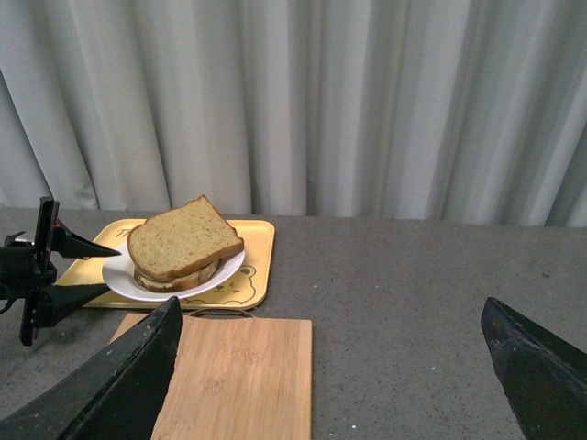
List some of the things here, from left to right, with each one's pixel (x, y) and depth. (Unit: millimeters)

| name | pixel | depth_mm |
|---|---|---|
| white plate | [117, 270] | 524 |
| sandwich | [177, 249] | 496 |
| wooden cutting board | [241, 379] | 379 |
| yellow tray | [247, 288] | 532 |

